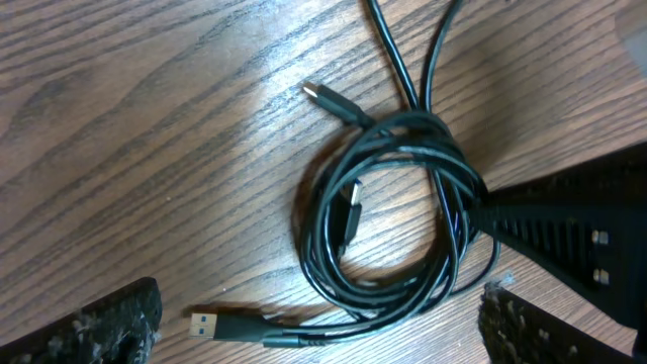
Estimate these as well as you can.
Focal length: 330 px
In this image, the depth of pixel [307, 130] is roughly 17 cm.
